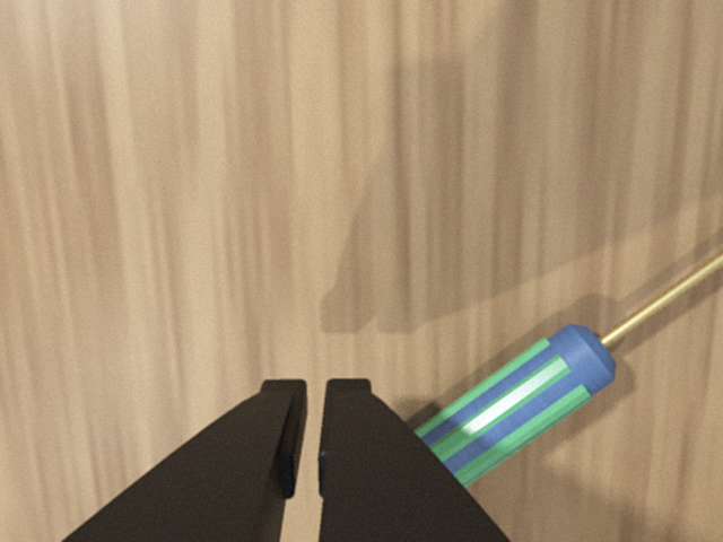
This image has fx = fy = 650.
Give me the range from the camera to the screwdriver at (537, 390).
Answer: Roughly 6.3 in.
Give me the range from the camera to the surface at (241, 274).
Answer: Roughly 6.8 in.
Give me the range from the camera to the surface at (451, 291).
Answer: Roughly 6.8 in.
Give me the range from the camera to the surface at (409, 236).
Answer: Roughly 6.7 in.
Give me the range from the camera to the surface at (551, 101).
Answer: Roughly 6.3 in.
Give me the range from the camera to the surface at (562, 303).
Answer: Roughly 6.8 in.
